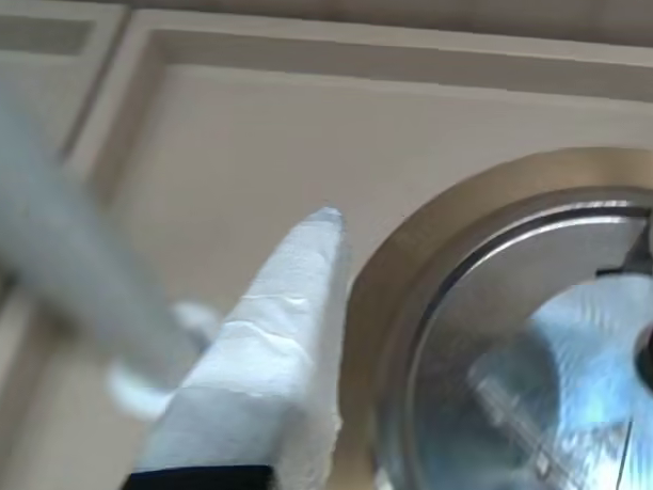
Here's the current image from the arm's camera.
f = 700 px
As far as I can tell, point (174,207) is 39.1 cm from the camera.
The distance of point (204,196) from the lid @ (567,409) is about 22.1 cm.
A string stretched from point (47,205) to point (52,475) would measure 15.4 cm.
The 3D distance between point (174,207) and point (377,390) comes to 15.5 cm.
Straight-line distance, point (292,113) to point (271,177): 4.9 cm.
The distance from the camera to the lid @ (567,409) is 30.0 cm.
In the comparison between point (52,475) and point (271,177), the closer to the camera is point (52,475).
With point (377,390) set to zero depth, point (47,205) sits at -8.3 cm.
